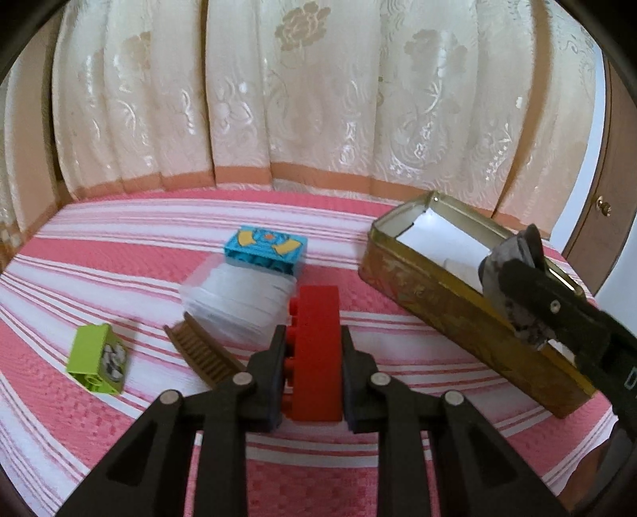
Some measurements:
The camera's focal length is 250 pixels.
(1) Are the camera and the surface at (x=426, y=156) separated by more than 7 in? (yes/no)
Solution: Yes.
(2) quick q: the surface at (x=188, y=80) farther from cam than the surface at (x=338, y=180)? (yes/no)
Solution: No.
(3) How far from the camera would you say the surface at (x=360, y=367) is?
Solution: The z-distance from the camera to the surface at (x=360, y=367) is 3.4 in.
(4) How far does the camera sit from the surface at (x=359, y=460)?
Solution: The camera is separated from the surface at (x=359, y=460) by 4.2 in.
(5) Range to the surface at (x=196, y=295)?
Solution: In this image, the depth of the surface at (x=196, y=295) is roughly 6.5 in.
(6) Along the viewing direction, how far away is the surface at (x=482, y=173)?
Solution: The distance from the camera to the surface at (x=482, y=173) is 13.0 in.
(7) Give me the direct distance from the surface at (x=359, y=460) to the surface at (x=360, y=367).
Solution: Taking depth into account, the surface at (x=359, y=460) and the surface at (x=360, y=367) are 2.9 in apart.
